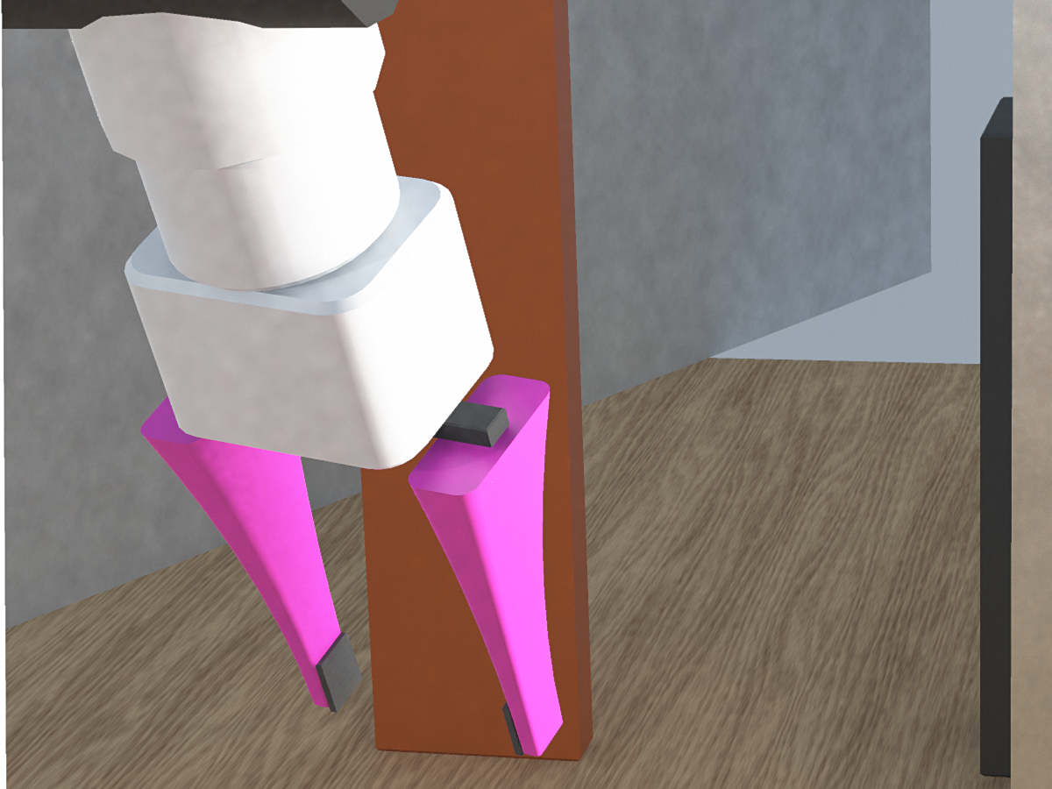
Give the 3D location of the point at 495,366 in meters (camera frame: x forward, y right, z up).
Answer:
(3.167, -0.031, 0.029)

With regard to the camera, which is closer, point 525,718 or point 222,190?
point 222,190

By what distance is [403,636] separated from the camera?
3272 mm

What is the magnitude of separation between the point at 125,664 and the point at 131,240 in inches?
21.64

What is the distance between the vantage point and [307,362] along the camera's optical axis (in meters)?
0.743

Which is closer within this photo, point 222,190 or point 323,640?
point 222,190

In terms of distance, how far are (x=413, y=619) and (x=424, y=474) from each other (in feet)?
8.236

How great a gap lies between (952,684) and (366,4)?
2.839 m

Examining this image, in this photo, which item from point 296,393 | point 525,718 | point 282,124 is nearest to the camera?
point 282,124

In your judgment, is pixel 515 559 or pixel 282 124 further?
pixel 515 559

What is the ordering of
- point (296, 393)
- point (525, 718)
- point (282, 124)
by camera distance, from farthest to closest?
point (525, 718)
point (296, 393)
point (282, 124)

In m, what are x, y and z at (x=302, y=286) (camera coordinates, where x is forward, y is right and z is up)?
(0.737, -0.053, 0.026)

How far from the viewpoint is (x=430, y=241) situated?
29.44 inches

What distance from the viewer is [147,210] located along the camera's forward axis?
384.5 centimetres

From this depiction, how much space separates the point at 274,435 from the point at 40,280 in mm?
2999

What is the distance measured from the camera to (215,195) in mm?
719

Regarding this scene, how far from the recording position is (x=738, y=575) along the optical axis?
151.11 inches

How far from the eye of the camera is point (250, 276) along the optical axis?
0.732 meters

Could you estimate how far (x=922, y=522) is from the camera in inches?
158.24

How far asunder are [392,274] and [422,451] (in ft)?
8.128

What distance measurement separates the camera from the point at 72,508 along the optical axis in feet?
12.496

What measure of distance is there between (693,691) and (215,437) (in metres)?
2.708

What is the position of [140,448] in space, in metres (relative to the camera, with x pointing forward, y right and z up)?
(3.890, -0.483, -0.068)
